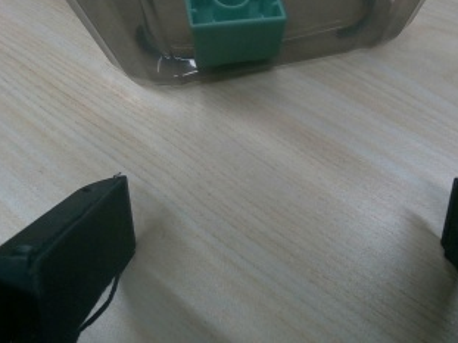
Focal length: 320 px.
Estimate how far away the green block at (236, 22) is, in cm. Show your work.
True span ≈ 3.1 cm
Edge pixels: (192, 29), (286, 16)
Apparent span = √((286 - 192)² + (29 - 16)²) = 95 px
Distance = focal length · true span / apparent span = 320 · 3.1 / 95 = 10.4 cm
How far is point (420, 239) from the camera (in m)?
0.10
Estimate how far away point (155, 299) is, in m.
0.09
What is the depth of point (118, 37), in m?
0.12
